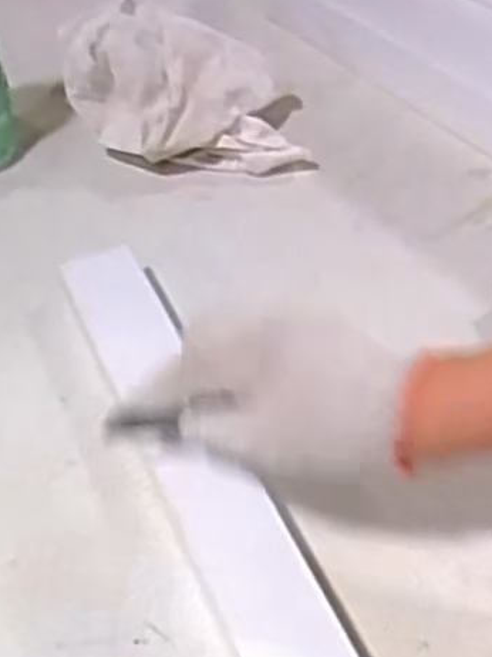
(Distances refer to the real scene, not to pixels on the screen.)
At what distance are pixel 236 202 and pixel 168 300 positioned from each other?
11.1 centimetres

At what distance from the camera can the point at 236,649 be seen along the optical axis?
466 millimetres

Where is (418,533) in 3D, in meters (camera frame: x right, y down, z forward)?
(0.086, 0.102, 0.503)

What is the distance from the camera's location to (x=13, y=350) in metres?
0.642

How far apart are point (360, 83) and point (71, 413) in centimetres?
38.5

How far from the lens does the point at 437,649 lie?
461 mm

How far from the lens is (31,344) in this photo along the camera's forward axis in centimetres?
64.0

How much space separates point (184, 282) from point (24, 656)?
26.1cm

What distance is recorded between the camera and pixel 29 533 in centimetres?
53.5

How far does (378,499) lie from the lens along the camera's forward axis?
1.692 ft

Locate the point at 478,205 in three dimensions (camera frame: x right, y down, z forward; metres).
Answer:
(0.162, -0.086, 0.705)

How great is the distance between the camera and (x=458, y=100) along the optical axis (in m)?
0.748

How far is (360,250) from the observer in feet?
2.218

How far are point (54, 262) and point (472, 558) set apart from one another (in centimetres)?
34.8

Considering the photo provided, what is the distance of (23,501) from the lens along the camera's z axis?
0.552 metres

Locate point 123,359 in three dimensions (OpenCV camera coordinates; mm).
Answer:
(-72, 18, 614)

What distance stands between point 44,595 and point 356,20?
1.731 feet
